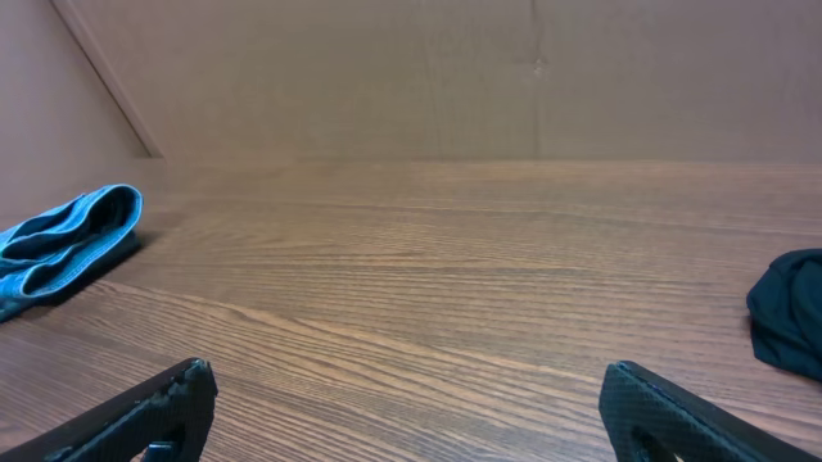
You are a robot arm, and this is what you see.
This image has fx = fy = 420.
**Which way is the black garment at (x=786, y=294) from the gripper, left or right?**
Relative to the end effector, the black garment falls on the right.

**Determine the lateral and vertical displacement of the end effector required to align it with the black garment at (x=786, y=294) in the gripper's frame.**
The in-plane displacement from the gripper axis to the black garment at (x=786, y=294) amounts to 25.8cm to the right and 8.6cm down.

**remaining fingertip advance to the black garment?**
The approach depth from the fingertips to the black garment is about 16.8cm.

